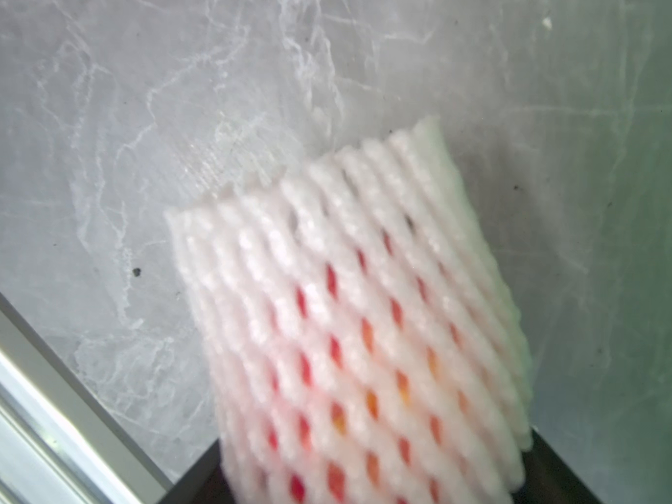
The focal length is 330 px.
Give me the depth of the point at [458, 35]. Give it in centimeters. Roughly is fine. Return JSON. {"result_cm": 10}
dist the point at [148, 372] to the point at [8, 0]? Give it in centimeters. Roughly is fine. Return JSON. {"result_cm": 13}
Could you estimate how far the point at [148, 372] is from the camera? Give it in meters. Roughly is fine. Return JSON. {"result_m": 0.14}
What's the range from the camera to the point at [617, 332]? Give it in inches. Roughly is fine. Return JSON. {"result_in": 4}
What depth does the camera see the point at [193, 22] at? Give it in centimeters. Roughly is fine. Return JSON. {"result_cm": 11}
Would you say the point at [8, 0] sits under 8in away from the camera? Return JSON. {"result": true}
